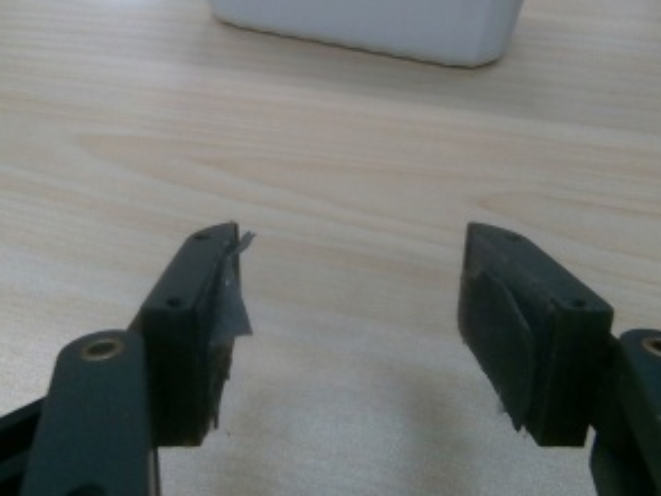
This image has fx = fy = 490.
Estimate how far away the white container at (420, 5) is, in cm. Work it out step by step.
Physical span ≈ 13.6 cm
Edges: (213, 10), (517, 10)
Apparent span = 517 - 213 = 304 px
Depth = focal length * physical span / apparent span = 490 * 13.6 / 304 = 21.9 cm
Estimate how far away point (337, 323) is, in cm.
13.5
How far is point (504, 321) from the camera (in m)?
0.081
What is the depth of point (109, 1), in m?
0.261
